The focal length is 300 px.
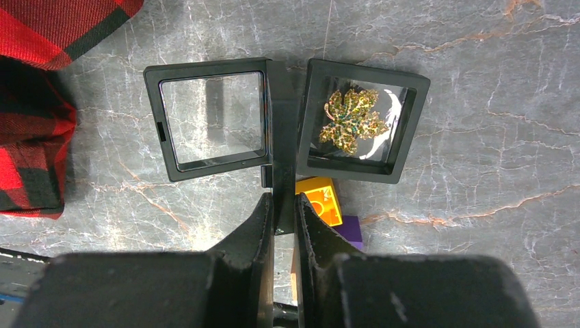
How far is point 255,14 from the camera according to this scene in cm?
18.0

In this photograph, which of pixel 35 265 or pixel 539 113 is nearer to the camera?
pixel 539 113

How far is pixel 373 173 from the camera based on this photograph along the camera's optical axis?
0.19 metres

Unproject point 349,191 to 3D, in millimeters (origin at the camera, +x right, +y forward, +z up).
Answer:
(46, 222, -20)

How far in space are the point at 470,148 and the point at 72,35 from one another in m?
0.25

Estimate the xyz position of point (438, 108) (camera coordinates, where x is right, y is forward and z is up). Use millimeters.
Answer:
(98, 192, 37)

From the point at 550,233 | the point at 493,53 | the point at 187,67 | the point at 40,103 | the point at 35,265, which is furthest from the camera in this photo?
the point at 35,265

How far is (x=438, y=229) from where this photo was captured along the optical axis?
22.8 cm

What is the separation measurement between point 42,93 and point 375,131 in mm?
223

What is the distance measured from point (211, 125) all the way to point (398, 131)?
128mm

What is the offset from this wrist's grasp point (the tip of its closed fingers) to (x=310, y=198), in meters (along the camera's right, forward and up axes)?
(0.017, 0.054, -0.006)

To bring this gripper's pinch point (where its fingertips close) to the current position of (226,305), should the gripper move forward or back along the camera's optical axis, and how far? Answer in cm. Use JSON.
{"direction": "back", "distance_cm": 11.2}

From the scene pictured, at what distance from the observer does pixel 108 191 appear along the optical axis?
0.802 ft

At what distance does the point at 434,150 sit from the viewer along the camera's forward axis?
0.667 ft

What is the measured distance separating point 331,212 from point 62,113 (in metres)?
0.20

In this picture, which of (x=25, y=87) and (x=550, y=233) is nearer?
(x=25, y=87)

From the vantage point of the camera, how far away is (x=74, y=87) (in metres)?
0.21

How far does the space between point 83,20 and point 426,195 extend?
0.776 ft

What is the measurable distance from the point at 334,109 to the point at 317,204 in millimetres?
66

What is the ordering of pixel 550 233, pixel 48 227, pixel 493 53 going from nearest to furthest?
pixel 493 53 < pixel 550 233 < pixel 48 227

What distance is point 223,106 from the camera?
0.20m

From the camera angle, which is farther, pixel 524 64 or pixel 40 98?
pixel 40 98

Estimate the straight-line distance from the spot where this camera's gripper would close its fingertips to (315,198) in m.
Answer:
0.06

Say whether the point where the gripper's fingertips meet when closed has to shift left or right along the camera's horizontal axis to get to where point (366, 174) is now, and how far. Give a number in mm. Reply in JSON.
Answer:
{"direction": "right", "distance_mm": 52}

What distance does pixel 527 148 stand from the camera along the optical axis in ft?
0.65

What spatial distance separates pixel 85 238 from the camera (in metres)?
0.27

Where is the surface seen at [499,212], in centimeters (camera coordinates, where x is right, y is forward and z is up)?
(15.6, 21.7, -3.5)
